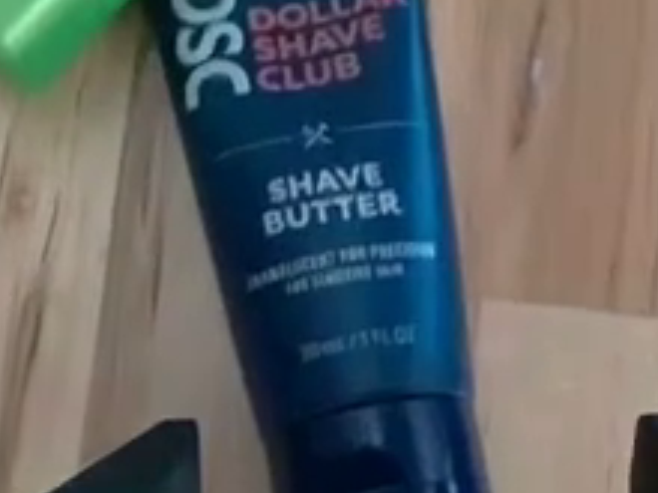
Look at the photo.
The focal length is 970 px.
The spot at pixel (x=402, y=324) appears at a camera distance of 12 cm.
The vector from the spot at pixel (x=474, y=443) to the spot at pixel (x=402, y=324) has a length of 2 cm.
Measured in 3D, the distance from the dark blue shave-butter tube seen at (x=324, y=222) to the spot at pixel (x=145, y=470) is 5 cm.
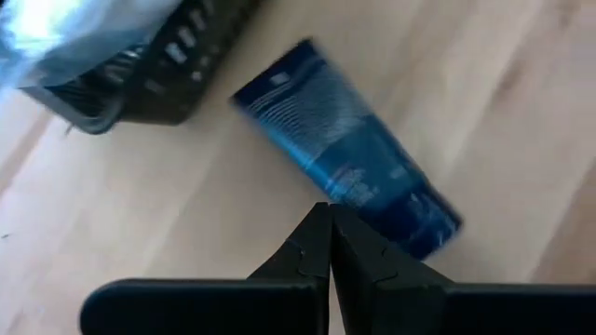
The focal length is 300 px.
The blue tube seen at (x=349, y=159) appears at a camera distance of 11 cm.
The vector from the blue tube seen at (x=349, y=159) to the spot at pixel (x=396, y=127) has a length of 3 cm.
Measured in 3D, the distance from the spot at pixel (x=43, y=146) to the spot at pixel (x=392, y=166) is 17 cm.
